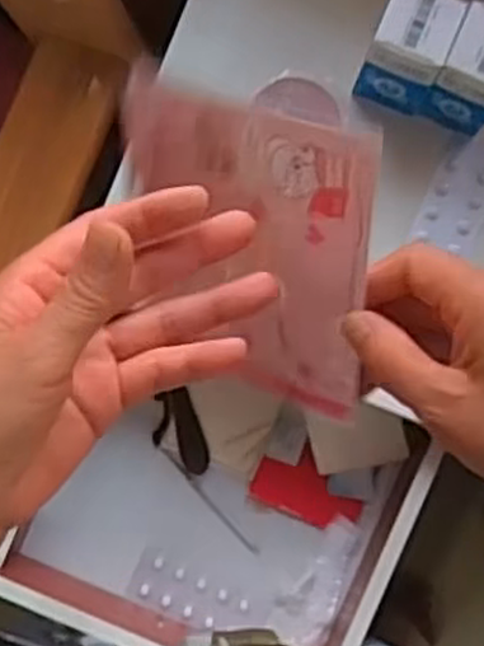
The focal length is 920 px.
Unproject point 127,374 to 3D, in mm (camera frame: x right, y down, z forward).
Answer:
(-46, 21, 369)

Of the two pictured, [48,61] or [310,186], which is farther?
[48,61]

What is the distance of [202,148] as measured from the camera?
0.42 meters

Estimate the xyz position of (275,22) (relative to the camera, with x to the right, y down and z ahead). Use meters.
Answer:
(0.022, -0.207, 0.653)

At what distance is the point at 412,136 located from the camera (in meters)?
0.65

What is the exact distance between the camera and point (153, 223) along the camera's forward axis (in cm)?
36.8

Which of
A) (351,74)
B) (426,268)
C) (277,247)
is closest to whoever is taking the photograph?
(426,268)

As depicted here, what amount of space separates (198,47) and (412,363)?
360 mm

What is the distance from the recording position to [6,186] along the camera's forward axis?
697mm

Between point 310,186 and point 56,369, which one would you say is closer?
point 56,369

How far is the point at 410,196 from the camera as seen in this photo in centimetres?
64.5

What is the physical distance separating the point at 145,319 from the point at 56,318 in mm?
63

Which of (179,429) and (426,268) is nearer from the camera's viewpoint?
(426,268)

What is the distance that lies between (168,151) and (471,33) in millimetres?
239

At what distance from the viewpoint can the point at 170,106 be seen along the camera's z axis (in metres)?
0.43

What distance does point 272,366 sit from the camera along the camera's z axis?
16.76 inches

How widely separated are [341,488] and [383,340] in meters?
0.35

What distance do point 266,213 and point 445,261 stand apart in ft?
0.27

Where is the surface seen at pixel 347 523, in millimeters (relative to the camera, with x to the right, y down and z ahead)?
(81, 153, 698)

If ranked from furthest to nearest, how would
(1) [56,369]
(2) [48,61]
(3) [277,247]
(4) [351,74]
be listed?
(2) [48,61], (4) [351,74], (3) [277,247], (1) [56,369]

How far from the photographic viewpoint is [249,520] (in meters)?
0.71

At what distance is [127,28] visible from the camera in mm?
656

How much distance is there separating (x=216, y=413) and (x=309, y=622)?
0.18 metres
